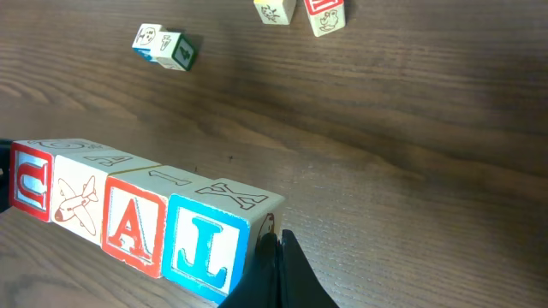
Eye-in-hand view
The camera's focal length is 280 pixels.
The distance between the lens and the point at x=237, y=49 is 12 in.
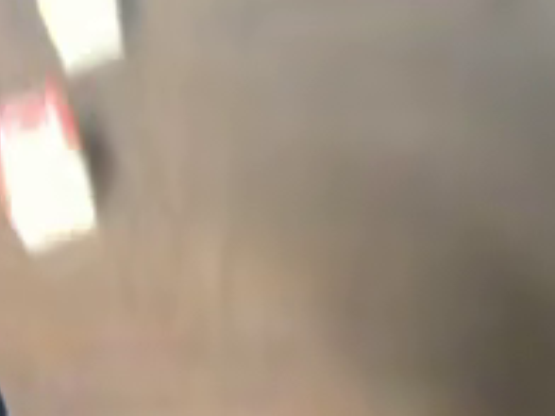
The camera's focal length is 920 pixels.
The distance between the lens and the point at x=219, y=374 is 14 in.
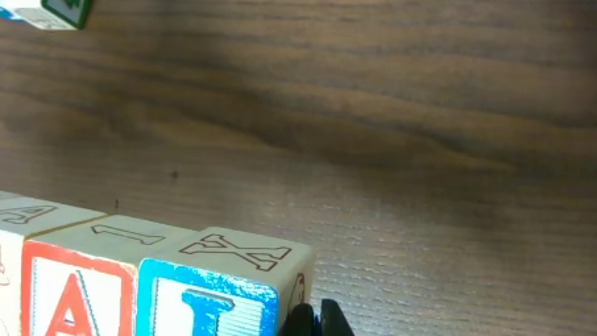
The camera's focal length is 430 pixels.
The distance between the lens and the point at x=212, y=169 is 9 in.
